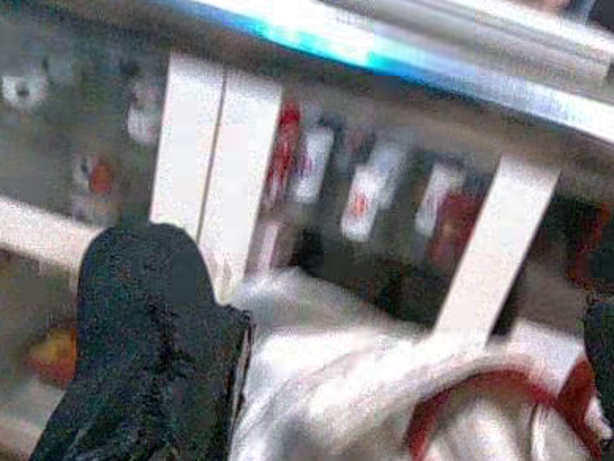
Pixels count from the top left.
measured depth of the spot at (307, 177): 81.2 cm
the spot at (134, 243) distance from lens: 9.0 cm
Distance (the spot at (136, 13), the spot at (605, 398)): 10.0 cm
